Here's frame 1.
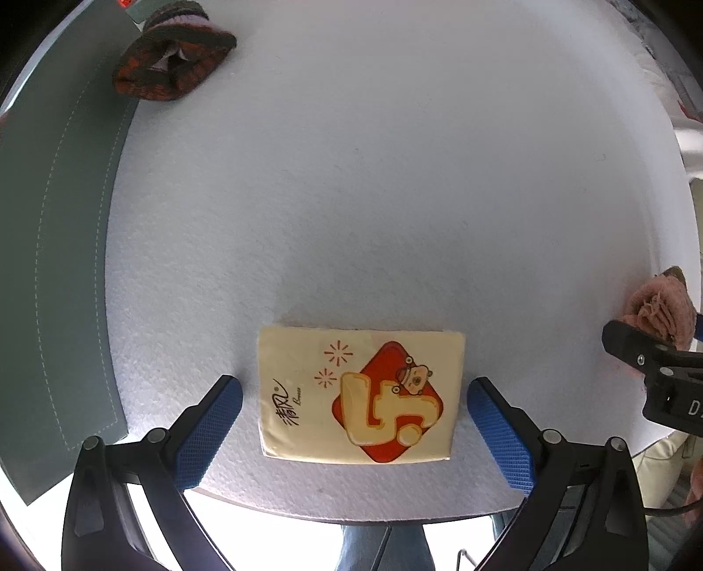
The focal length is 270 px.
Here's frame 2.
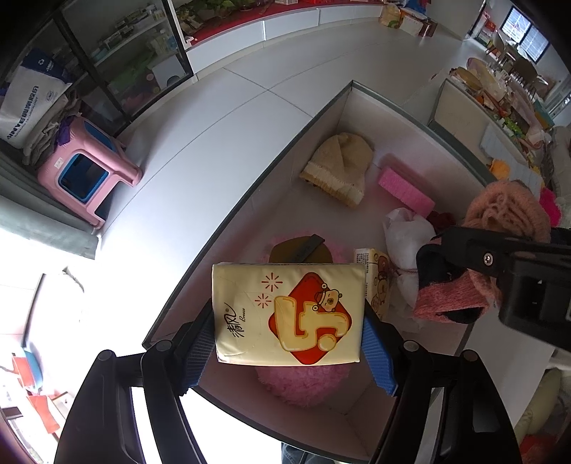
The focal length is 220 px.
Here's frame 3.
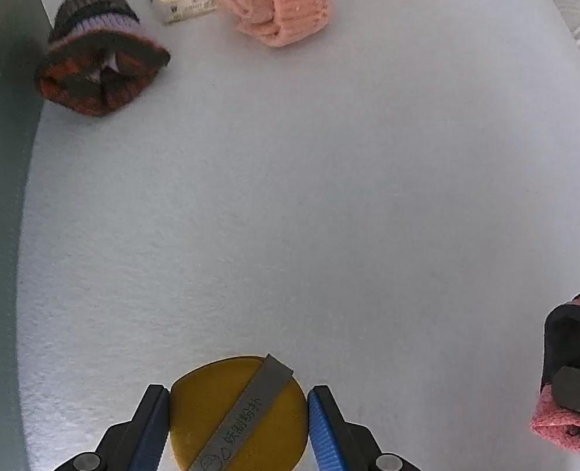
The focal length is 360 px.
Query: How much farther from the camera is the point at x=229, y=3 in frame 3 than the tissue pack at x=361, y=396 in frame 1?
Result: 9 centimetres.
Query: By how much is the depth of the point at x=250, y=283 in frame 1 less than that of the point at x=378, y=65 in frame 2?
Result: 94 centimetres.
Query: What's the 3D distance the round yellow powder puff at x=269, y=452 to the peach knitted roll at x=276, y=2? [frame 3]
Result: 21 centimetres.
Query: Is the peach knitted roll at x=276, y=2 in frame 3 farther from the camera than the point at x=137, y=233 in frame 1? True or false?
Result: True.
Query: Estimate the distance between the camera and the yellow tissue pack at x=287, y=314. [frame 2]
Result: 9 centimetres.
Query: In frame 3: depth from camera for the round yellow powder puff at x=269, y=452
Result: 10 centimetres.
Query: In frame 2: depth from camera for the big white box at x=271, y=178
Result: 15 centimetres.
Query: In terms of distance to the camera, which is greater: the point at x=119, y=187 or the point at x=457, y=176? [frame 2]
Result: The point at x=119, y=187.
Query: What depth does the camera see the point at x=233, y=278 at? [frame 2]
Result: 9 centimetres.
